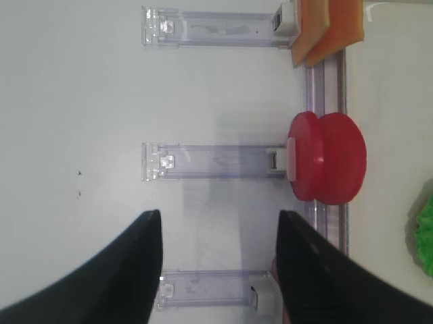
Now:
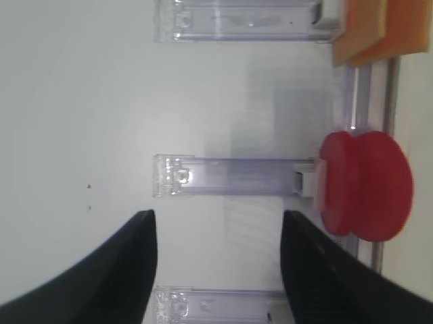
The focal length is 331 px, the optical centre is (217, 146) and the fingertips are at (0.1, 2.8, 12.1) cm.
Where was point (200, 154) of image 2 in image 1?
[184, 142]
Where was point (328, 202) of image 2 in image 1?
[298, 173]
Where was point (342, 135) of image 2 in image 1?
[307, 114]
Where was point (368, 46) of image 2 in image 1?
[319, 37]
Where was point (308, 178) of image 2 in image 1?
[280, 154]
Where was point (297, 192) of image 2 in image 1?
[271, 172]
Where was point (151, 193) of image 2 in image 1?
[140, 178]
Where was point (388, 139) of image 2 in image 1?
[345, 117]
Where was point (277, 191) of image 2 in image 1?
[253, 174]
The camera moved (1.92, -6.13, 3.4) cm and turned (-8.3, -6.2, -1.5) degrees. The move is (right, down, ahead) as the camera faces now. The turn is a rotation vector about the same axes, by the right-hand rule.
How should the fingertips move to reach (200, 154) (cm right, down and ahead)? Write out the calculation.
Same point in image 1: (184, 142)
Lens distortion: small
With the camera's turn undone = (184, 142) rotated by (8.3, 6.2, 1.5) degrees = (221, 93)
Disparity in y = 93 - 154 = -61 px
Pixels from centre = 93 - 146 = -53 px
Depth = (focal length × move down - pixels from centre × move ahead) / disparity = (331 × (-6.13) - (-53) × 3.4) / (-61) = (-2029.03 - (-180.2)) / (-61) = -1848.83 / (-61) = 30.3 cm
Right of the camera = (x - centre x) × depth / focal length = (200 - 217) × 30.3 / 331 = -1.6 cm
Down from the camera = (y - centre y) × depth / focal length = (154 - 146) × 30.3 / 331 = 0.7 cm
From the fingertips = (right, down, depth) - fingertips = (-1.6, 0.7, 30.3) - (0.1, 2.8, 12.1) = (-1.7, -2.1, 18.2) cm
Between the fingers? no
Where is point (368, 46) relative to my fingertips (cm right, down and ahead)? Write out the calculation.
Same point in image 1: (319, 37)
Lens distortion: small
With the camera's turn undone = (319, 37) rotated by (8.3, 6.2, 1.5) degrees = (372, -22)
Disparity in y = -22 - 46 = -68 px
Pixels from centre = -22 - 146 = -168 px
Depth = (focal length × move down - pixels from centre × move ahead) / disparity = (331 × (-6.13) - (-168) × 3.4) / (-68) = (-2029.03 - (-571.2)) / (-68) = -1457.83 / (-68) = 21.4 cm
Right of the camera = (x - centre x) × depth / focal length = (368 - 217) × 21.4 / 331 = 9.8 cm
Down from the camera = (y - centre y) × depth / focal length = (46 - 146) × 21.4 / 331 = -6.5 cm
From the fingertips = (right, down, depth) - fingertips = (9.8, -6.5, 21.4) - (0.1, 2.8, 12.1) = (9.7, -9.3, 9.3) cm
Between the fingers? no
